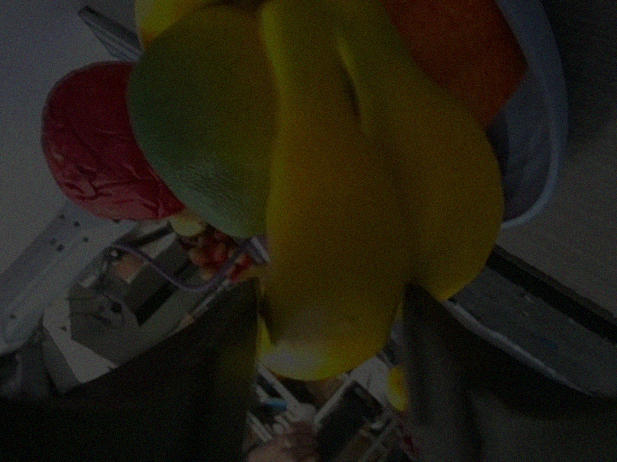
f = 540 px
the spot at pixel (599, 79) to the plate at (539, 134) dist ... 3 centimetres
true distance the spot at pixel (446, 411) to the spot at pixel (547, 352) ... 35 centimetres
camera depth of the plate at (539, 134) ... 19 centimetres
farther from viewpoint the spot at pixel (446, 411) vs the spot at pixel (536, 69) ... the spot at pixel (536, 69)
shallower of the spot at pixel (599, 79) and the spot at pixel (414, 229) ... the spot at pixel (414, 229)
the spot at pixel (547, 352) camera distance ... 39 centimetres
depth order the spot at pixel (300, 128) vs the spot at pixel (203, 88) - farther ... the spot at pixel (203, 88)
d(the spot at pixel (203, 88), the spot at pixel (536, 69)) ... 9 centimetres
